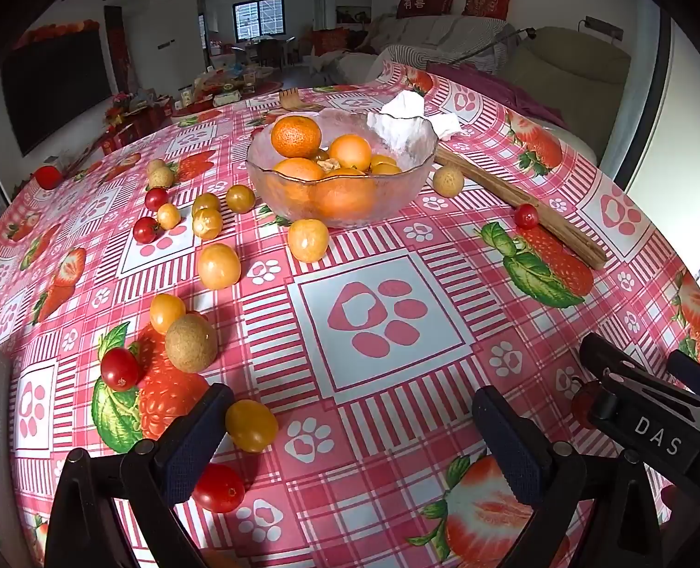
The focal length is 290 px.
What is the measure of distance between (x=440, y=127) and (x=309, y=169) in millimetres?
167

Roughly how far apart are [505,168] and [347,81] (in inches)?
82.67

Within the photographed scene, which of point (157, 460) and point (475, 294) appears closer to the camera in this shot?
point (157, 460)

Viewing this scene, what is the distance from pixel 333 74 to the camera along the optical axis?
220.0 cm

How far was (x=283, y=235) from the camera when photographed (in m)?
0.176

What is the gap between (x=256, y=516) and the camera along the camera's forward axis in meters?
0.077

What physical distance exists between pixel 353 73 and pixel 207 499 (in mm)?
2182

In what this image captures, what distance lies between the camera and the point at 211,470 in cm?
7.7

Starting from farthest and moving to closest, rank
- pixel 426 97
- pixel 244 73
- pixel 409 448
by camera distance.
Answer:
pixel 244 73 → pixel 426 97 → pixel 409 448

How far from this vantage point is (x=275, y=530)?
7.4cm

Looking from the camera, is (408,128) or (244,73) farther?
(244,73)

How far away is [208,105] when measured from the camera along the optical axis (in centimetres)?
121.6

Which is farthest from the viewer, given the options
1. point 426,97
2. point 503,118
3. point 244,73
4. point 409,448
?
point 244,73

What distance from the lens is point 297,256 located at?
0.503 feet

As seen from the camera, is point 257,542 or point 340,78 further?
point 340,78

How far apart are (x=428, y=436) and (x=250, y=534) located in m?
0.082

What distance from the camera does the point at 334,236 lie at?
0.174 metres

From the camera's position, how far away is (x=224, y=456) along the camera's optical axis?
9.2cm

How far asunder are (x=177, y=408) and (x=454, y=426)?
123 mm

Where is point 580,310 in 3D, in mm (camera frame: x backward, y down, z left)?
(-137, 13, -146)

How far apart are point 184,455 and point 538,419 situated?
14.1 centimetres

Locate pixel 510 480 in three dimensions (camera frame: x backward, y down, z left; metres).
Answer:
(-0.064, 0.061, -0.051)

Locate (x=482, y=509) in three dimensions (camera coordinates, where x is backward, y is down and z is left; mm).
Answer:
(-76, 87, -52)
